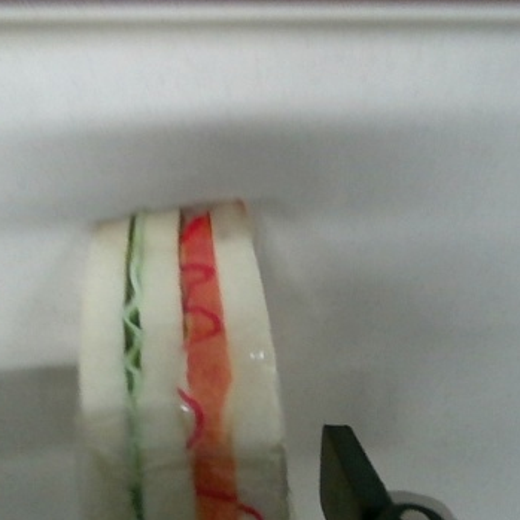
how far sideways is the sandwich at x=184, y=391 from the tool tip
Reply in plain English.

Seen from the wrist camera, the sandwich at x=184, y=391 is offset from the fingertips by 0.8 cm to the right.

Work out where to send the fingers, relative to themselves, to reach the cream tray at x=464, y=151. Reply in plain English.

From the current fingertip position, the cream tray at x=464, y=151 is reached by moving 9.4 cm to the right, 7.9 cm up and 2.6 cm forward.

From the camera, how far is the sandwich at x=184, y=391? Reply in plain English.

Measured from the camera, the sandwich at x=184, y=391 is 14.2 cm away.

